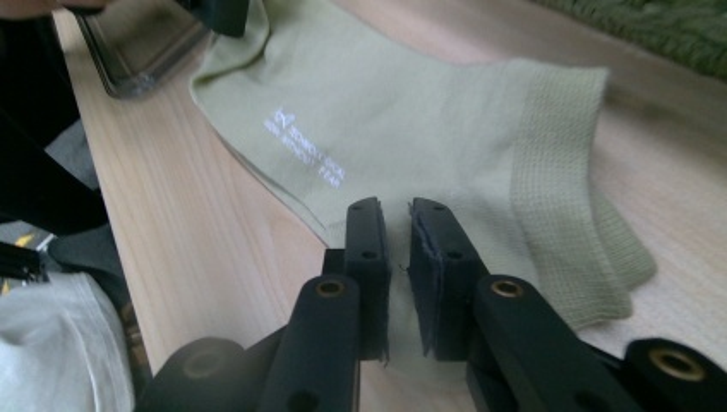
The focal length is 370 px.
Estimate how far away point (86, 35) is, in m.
0.268
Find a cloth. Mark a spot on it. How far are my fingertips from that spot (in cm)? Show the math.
Where the fingertips would meet: pixel (391, 233), depth ≈ 11.2 cm
Cloth: pixel (354, 119), depth ≈ 13.3 cm
Forward = object depth - fingertip depth = 13.3 - 11.2 = 2.1 cm
Right of the fingertips ≈ -1.2 cm
Down from the fingertips ≈ -3.9 cm
Distance = sqrt(forward^2 + right^2 + down^2) = sqrt(2.1^2 + (-1.2)^2 + (-3.9)^2) = 4.6 cm
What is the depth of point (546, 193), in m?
0.087
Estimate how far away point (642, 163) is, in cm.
10.5
